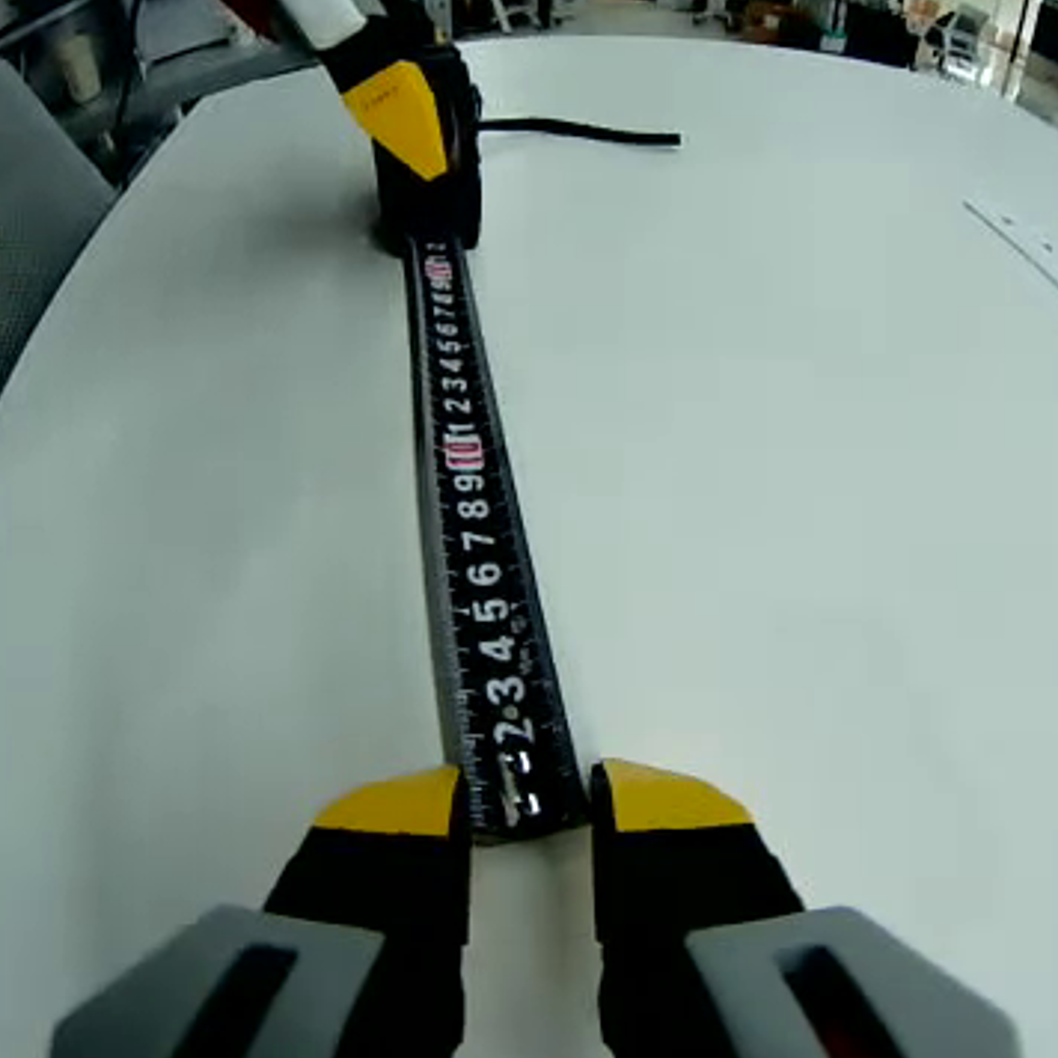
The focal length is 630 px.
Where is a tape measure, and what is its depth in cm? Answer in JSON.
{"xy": [506, 729], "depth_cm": 11.9}
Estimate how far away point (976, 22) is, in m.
3.240
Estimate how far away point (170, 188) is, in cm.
34.4
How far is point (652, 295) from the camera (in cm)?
24.1
